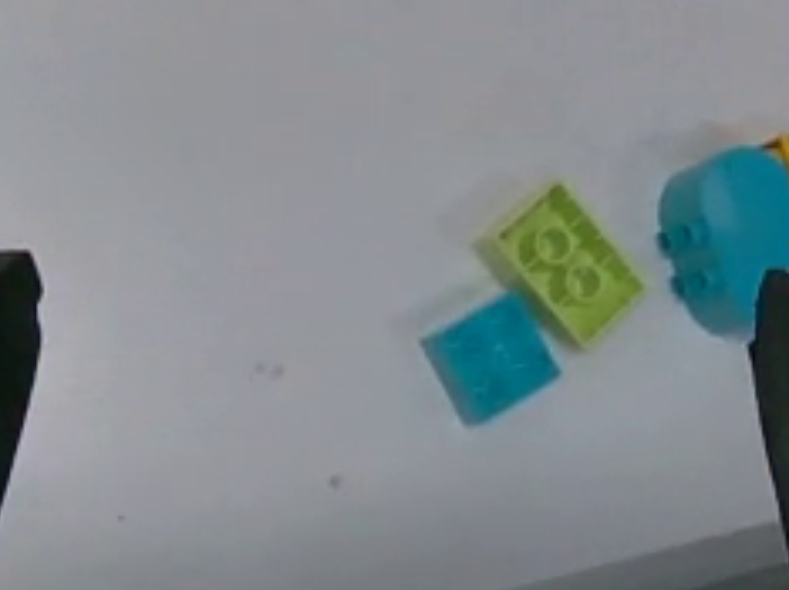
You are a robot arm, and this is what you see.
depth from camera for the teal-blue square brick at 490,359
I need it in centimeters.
41.8 cm, roughly.
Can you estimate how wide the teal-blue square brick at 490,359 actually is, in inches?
roughly 1.4 in
